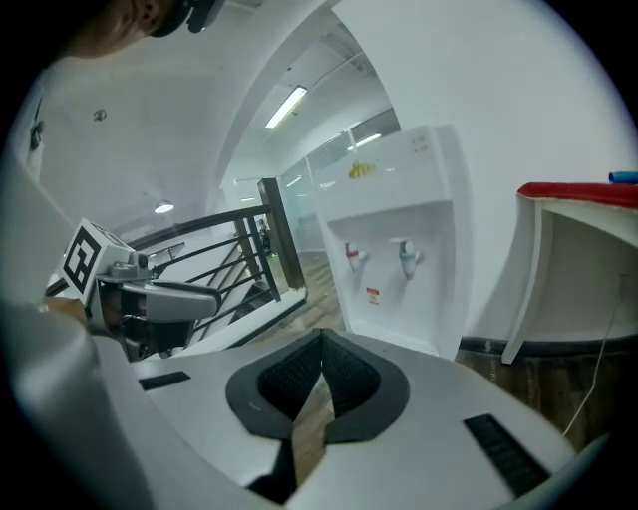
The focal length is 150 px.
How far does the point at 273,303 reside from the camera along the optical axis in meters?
1.423

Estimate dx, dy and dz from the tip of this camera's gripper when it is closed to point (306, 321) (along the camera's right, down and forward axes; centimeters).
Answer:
(-11.8, 47.0, 106.9)

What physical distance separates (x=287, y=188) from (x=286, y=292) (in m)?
3.264

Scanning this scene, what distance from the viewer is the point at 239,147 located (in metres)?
2.742

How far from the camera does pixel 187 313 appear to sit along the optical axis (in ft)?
0.391

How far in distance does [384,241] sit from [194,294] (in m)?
0.294

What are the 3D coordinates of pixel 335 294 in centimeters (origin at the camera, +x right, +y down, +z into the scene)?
(13.7, 37.3, 149.3)

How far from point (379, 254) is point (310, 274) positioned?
2017 mm

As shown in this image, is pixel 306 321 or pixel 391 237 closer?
pixel 391 237

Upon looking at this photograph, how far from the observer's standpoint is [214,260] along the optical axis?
2160 millimetres

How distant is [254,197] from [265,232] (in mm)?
980

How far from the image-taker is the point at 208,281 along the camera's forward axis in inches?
81.01

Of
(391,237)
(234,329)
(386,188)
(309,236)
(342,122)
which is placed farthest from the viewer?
(309,236)

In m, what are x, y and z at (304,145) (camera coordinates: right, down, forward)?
(-0.391, -2.526, 2.933)

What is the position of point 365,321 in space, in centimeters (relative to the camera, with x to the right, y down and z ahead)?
(11.8, 17.2, 38.1)

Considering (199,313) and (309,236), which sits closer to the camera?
(199,313)

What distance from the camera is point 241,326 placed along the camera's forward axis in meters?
1.172

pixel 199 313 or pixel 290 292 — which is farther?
pixel 290 292

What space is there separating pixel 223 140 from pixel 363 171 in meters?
2.317

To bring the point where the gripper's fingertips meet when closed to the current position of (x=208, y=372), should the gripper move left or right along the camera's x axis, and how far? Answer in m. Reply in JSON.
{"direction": "left", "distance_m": 0.037}

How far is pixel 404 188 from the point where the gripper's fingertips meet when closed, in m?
0.204

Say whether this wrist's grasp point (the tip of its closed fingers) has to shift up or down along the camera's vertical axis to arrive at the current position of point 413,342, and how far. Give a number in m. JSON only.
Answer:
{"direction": "down", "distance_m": 0.134}

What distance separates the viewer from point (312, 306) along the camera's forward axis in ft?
4.516

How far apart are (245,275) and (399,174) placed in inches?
109.23

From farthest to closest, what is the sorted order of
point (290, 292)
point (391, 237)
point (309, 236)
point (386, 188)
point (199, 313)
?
point (309, 236) → point (290, 292) → point (391, 237) → point (386, 188) → point (199, 313)

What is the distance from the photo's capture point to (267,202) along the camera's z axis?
52.10 inches

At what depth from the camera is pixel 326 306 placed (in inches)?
51.94
